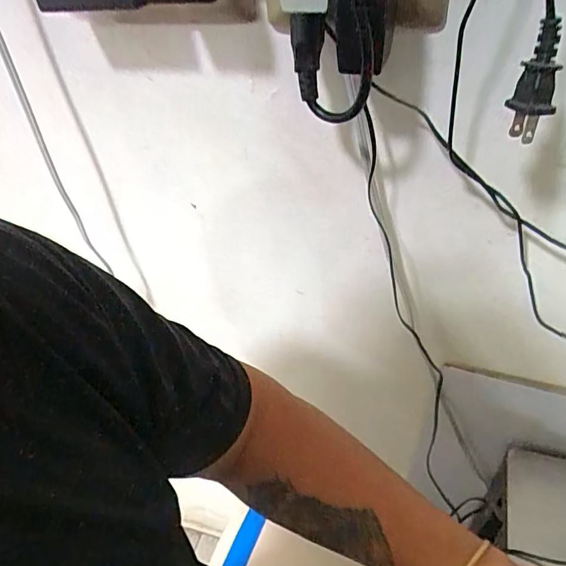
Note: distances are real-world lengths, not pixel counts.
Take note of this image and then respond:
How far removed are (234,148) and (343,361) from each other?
0.945 ft

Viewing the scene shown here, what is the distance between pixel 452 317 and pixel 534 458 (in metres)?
0.22

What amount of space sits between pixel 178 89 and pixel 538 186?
299 millimetres

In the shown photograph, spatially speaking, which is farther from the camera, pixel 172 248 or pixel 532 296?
pixel 172 248

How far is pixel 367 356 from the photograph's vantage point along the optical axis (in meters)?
0.56

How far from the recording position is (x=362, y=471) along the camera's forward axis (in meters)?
0.36

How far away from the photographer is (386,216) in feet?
1.36

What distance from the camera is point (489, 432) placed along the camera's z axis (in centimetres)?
54.7

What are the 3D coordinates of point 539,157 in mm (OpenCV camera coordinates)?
(184, -90, 344)

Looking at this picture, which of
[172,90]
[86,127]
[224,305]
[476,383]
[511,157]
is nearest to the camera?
[511,157]

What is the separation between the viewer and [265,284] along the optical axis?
540 mm

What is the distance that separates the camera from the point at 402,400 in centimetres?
60.5

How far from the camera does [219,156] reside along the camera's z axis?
438 mm

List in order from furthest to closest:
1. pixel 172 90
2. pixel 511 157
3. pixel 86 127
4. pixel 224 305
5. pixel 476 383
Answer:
pixel 224 305
pixel 476 383
pixel 86 127
pixel 172 90
pixel 511 157

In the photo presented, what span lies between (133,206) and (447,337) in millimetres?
362

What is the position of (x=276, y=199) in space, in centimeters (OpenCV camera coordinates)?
(-0.6, -7.8, 44.9)

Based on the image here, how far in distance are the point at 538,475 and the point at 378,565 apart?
0.32m

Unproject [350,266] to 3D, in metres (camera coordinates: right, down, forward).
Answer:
(0.067, -0.017, 0.477)

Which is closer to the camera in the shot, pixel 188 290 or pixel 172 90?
pixel 172 90

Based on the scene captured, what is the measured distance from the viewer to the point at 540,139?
336 millimetres

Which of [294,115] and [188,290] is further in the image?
[188,290]

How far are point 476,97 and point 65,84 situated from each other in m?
0.35

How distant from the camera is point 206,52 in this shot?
0.38 m
